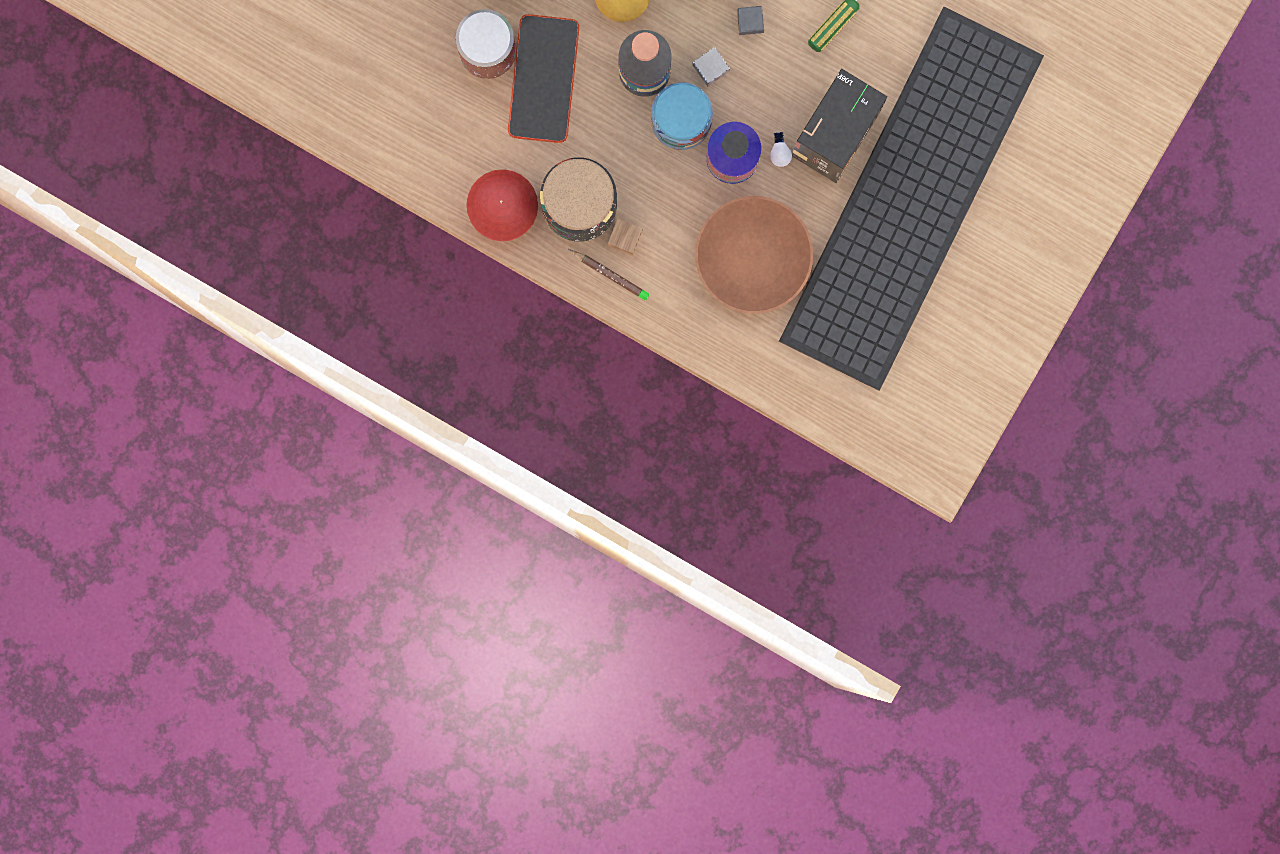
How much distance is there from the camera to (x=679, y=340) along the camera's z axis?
533.5 cm

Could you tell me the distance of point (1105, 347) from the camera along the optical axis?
6049 mm

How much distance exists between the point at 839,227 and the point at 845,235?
1.2cm

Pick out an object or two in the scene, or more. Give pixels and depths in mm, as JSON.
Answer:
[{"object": "keyboard", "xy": [911, 198], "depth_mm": 5328}, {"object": "jar", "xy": [578, 199], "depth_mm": 5210}]

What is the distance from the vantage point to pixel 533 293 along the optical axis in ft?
19.849

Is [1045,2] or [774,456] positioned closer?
[1045,2]

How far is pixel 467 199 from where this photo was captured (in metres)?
5.296

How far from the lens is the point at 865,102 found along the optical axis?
203.89 inches

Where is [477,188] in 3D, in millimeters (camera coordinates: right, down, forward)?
(-186, -274, 5279)

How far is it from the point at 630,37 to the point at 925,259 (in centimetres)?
43.9

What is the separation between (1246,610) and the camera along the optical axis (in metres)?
6.034

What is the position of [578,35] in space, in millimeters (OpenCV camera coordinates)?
(-71, -455, 5343)

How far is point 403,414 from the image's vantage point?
474.1cm

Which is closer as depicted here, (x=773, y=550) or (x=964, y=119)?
(x=964, y=119)

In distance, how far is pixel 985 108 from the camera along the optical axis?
5330 mm

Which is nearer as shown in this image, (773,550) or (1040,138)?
(1040,138)

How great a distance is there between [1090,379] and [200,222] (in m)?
1.188

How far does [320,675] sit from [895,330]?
1097mm
